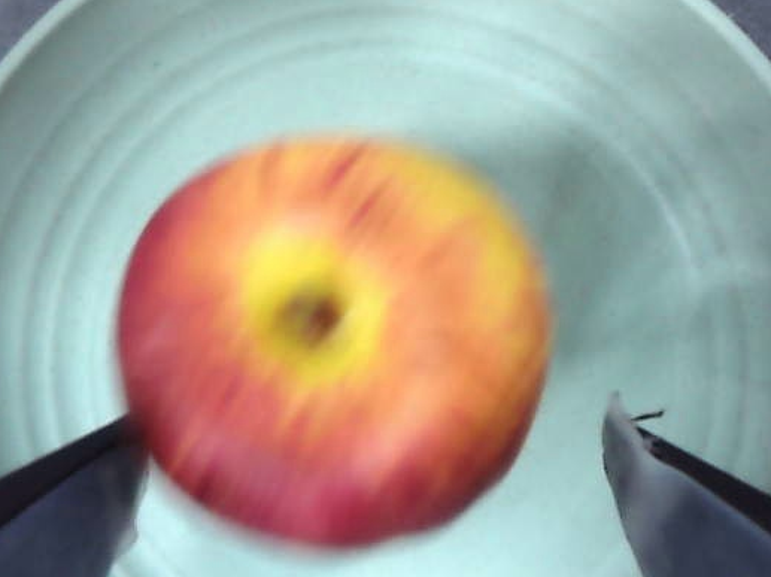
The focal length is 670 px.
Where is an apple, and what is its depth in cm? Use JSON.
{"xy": [333, 327], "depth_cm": 9.0}
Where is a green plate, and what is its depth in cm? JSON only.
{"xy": [674, 184], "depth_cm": 14.5}
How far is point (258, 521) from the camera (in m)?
0.093
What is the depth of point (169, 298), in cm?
9.3
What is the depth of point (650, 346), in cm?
14.7
